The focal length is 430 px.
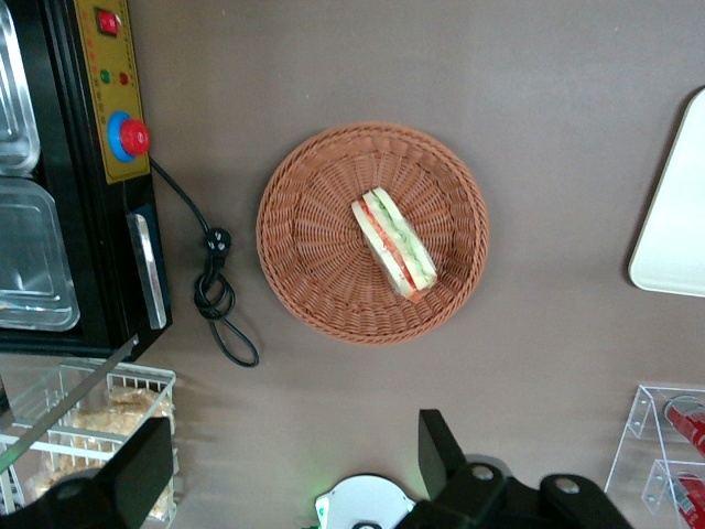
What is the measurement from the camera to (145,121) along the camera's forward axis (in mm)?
562

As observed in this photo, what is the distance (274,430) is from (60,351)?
0.350 metres

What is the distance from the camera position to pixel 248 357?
2.221 feet

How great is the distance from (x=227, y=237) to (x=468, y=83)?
37.2 cm

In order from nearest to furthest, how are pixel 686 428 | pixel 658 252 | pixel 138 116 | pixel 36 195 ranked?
pixel 36 195
pixel 138 116
pixel 658 252
pixel 686 428

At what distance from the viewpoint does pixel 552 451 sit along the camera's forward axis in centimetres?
70.4

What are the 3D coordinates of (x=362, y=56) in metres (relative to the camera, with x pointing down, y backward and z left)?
(-0.260, -0.518, -0.009)

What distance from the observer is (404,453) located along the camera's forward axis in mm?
725

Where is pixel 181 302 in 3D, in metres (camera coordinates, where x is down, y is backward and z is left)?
(0.050, -0.652, 0.267)

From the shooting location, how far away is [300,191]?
0.567m

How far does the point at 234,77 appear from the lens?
21.10 inches

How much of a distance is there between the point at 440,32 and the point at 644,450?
70.8 cm

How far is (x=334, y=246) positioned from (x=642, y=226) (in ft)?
1.359

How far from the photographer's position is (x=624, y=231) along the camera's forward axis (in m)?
0.571

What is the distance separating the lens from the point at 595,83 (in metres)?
0.511

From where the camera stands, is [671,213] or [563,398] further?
[563,398]

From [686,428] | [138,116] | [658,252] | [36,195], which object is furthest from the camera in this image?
[686,428]

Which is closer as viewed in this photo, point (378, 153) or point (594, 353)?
point (378, 153)

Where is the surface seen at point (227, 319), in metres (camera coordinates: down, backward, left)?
(0.076, -0.657, 0.197)

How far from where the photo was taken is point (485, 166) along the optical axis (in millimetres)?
554

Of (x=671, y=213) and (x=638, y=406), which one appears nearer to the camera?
(x=671, y=213)

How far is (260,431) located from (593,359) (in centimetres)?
54.7

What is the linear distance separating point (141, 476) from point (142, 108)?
540 mm
